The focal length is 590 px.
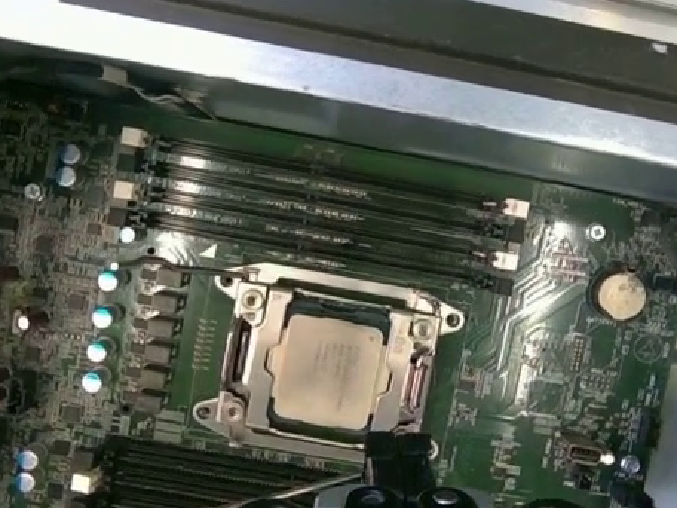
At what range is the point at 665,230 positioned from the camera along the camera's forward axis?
0.239m

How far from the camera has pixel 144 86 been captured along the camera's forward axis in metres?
0.206

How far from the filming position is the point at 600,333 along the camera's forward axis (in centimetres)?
24.5

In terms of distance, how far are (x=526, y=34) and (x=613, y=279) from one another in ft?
0.579

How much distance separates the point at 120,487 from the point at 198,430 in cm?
3.8

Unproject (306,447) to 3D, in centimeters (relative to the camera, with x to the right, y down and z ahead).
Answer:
(-1.3, 7.9, 24.5)

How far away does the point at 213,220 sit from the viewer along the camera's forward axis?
23.8cm

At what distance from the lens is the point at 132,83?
7.93 inches

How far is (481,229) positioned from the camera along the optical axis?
23.7cm

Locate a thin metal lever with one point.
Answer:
(294, 492)

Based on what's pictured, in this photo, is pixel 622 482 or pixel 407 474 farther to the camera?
pixel 622 482

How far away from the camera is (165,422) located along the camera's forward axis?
0.811ft

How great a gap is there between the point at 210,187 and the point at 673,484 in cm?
24.4

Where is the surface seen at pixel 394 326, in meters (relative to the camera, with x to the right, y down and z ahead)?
(0.022, 0.029, 0.236)

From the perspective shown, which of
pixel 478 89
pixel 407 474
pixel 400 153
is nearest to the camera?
pixel 478 89

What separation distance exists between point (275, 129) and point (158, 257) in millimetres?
70

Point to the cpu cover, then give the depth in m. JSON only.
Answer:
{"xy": [328, 300], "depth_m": 0.239}

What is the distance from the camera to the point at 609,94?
0.294 ft

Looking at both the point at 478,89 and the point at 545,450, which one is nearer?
the point at 478,89
